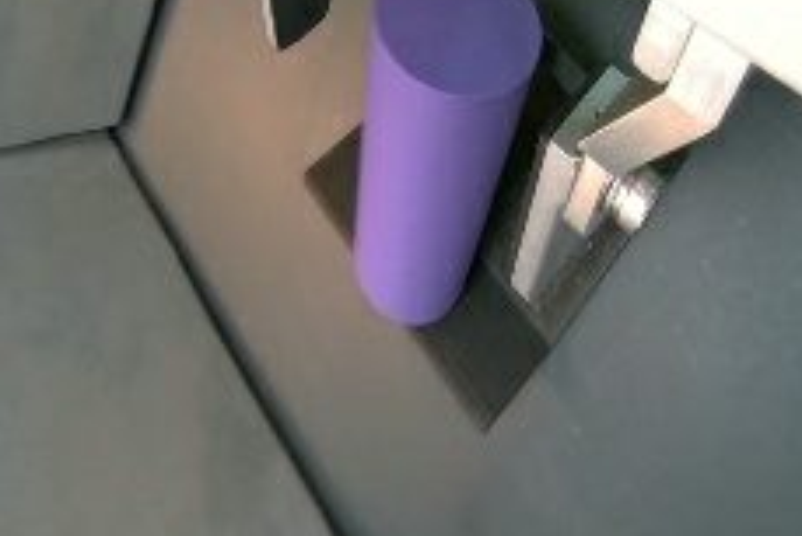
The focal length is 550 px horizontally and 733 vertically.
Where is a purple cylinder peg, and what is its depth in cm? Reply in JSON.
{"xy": [457, 40], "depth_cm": 15.3}
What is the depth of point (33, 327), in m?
0.350
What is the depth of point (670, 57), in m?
0.096
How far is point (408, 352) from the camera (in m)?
0.276
